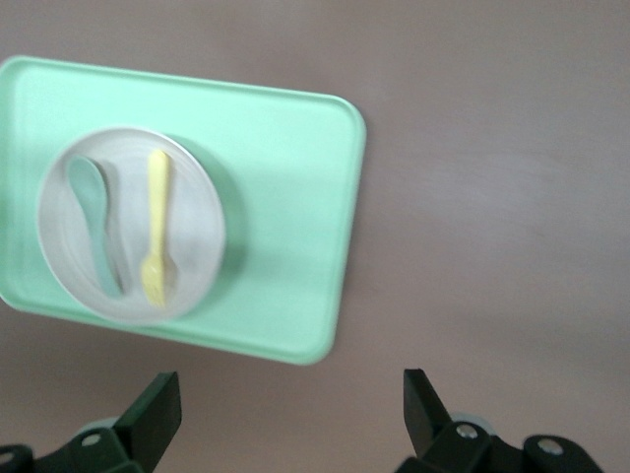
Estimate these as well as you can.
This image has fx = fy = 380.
depth of the pastel-yellow fork (m):
0.378
width of the plate at (121, 150) in scene (m):
0.197
3D distance between the pastel-yellow fork at (158, 169) and the spoon at (84, 174) (m):
0.078
the plate at (121, 150) camera depth (m):
0.384
